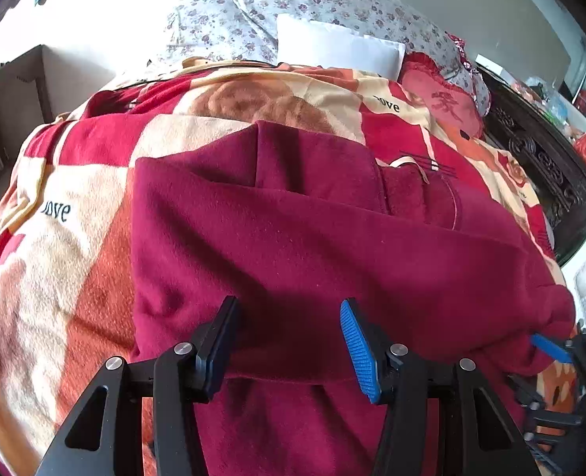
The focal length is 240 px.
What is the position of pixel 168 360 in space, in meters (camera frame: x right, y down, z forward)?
(-0.042, 0.041, 0.066)

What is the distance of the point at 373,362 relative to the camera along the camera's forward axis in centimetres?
7.1

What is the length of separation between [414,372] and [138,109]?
36.6cm

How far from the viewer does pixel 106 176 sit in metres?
0.163

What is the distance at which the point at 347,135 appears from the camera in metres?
0.300

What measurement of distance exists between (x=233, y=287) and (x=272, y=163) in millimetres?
86

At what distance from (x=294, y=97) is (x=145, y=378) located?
320mm

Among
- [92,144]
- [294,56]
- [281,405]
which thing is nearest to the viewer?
[281,405]

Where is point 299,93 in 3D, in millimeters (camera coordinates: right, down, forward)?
(10, -193, 283)

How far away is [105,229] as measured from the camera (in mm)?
149

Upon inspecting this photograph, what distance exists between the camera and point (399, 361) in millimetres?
68

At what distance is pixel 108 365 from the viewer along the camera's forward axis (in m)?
0.058

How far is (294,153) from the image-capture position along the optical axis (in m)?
0.170

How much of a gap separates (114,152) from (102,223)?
70mm

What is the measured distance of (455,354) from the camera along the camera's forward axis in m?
0.140

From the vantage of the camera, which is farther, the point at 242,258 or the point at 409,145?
the point at 409,145

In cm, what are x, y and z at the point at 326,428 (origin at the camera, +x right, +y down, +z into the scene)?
(2.1, 11.2, 11.0)

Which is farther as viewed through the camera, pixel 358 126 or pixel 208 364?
pixel 358 126

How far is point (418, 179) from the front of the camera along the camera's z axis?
19.6 cm

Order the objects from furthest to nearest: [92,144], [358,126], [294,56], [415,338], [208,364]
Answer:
[294,56]
[358,126]
[92,144]
[415,338]
[208,364]

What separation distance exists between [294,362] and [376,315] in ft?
0.196

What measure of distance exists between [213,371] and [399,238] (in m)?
0.141
